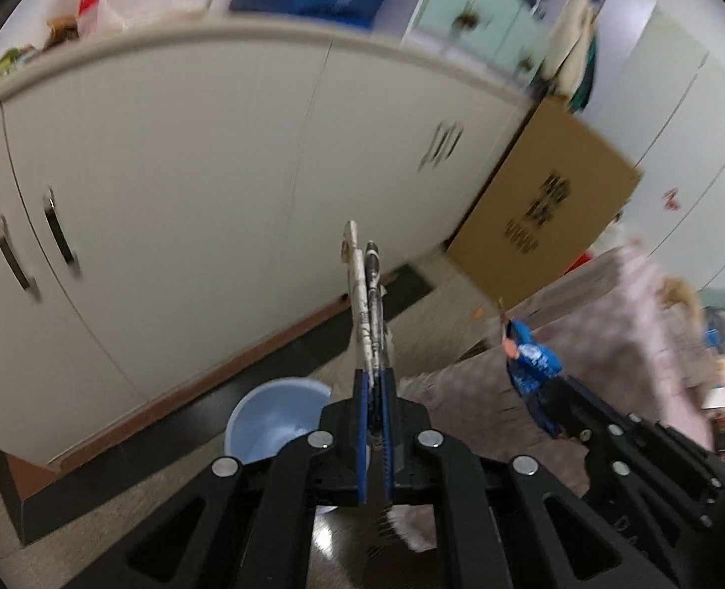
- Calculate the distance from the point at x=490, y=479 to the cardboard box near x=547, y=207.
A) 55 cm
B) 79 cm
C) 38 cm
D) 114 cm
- D)
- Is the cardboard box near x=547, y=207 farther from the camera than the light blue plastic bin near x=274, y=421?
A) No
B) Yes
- B)
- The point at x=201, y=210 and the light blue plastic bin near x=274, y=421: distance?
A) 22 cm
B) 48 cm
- B)
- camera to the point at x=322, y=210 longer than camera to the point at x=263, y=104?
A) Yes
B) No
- A)
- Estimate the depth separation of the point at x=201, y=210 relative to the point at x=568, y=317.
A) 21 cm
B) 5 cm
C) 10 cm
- C)
